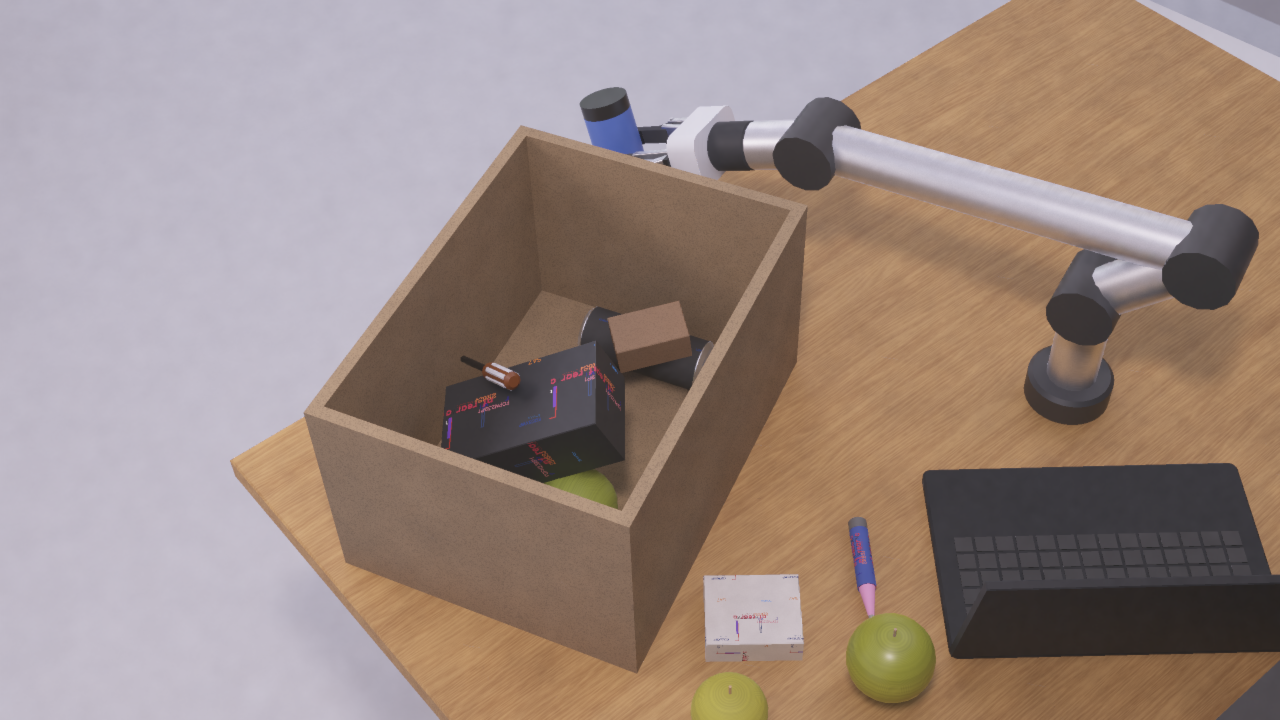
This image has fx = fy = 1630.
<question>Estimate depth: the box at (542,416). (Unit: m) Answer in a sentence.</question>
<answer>The range from the camera to the box at (542,416) is 1.45 metres.</answer>
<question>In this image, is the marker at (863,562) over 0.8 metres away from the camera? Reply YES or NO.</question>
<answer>YES</answer>
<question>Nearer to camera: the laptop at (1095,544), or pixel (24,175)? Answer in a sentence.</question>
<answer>Of the laptop at (1095,544) and pixel (24,175), the shallower in depth is the laptop at (1095,544).</answer>
